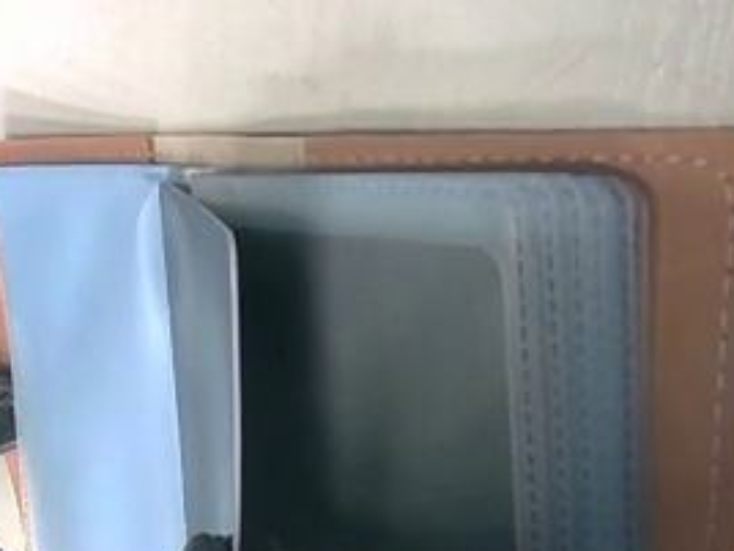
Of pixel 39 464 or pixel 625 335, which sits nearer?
pixel 625 335

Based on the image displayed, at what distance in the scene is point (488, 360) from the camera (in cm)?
11.6

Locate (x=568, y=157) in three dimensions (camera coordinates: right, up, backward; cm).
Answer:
(2.0, 1.2, -11.4)

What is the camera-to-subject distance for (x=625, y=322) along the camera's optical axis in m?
0.107

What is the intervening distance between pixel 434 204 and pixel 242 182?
3.5cm

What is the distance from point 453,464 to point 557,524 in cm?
1.4

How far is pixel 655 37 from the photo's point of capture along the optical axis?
0.349ft

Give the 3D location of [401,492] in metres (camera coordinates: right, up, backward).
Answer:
(0.004, -0.026, -0.128)

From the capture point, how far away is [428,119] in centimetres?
12.9

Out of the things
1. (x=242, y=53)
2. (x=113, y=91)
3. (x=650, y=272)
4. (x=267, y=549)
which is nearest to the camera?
(x=650, y=272)

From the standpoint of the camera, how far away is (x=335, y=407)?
134 millimetres

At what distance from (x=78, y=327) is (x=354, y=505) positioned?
6.9cm

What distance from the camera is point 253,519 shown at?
0.489ft

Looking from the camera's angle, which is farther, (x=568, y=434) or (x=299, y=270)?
(x=299, y=270)

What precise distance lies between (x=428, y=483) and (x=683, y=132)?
47 millimetres

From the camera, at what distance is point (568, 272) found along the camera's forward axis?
0.356 ft

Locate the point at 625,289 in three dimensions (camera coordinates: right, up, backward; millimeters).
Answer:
(25, -2, -106)

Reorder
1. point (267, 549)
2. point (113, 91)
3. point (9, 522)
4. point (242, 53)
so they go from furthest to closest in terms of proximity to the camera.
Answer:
point (9, 522) → point (113, 91) → point (242, 53) → point (267, 549)

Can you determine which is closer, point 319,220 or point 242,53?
point 319,220

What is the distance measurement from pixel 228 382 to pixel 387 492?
0.083ft

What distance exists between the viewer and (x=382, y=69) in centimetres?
13.3

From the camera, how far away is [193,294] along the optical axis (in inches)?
5.82
